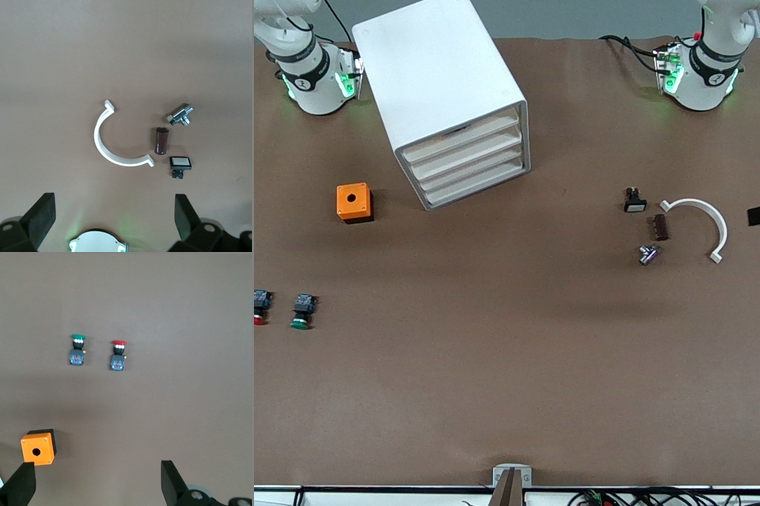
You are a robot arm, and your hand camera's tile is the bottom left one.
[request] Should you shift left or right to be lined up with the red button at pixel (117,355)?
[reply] right
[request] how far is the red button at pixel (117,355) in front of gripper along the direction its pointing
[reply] 0.41 m
